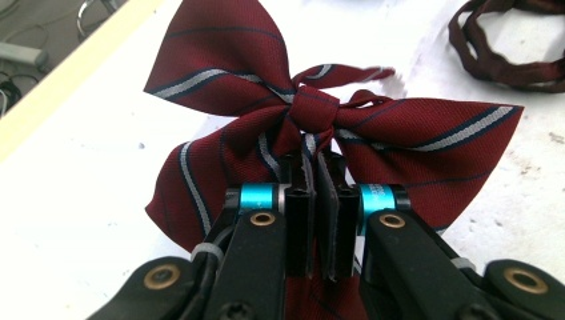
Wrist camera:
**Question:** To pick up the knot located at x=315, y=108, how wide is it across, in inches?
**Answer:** About 0.5 inches

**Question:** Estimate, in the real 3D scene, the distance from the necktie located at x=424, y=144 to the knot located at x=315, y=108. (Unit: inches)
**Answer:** About 1.3 inches

